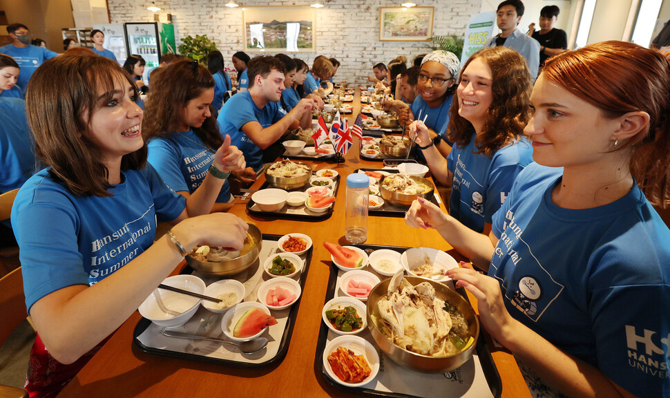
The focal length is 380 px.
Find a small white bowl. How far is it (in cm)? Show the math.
Pixel: (173, 302)
Edges: (147, 318), (204, 282)
Size in pixels = sqrt((204 - 147)^2 + (318 - 282)^2) = 67 px
Physical size ≈ 13.3 cm
Distance = focal length * physical size / size in pixels = 380 * 13.3 / 67 = 75.4 cm
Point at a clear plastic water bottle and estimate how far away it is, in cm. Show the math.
Pixel: (356, 208)
Edges: (355, 242), (358, 173)
Size in pixels = sqrt((358 - 355)^2 + (242 - 173)^2) = 69 px
Physical size ≈ 18.5 cm
Distance = focal length * physical size / size in pixels = 380 * 18.5 / 69 = 101.9 cm
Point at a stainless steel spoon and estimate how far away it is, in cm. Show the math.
Pixel: (241, 345)
Edges: (161, 332), (264, 347)
Size in pixels = sqrt((264 - 161)^2 + (347 - 332)^2) = 104 px
Physical size ≈ 18.5 cm
Distance = focal length * physical size / size in pixels = 380 * 18.5 / 104 = 67.6 cm
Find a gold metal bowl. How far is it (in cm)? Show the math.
Pixel: (413, 356)
Edges: (366, 312), (474, 347)
Size in pixels = sqrt((474 - 366)^2 + (347 - 312)^2) = 114 px
Physical size ≈ 18.6 cm
Distance = focal length * physical size / size in pixels = 380 * 18.6 / 114 = 62.0 cm
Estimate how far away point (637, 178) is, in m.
0.640
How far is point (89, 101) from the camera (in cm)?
72.0
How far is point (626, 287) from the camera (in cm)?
58.5
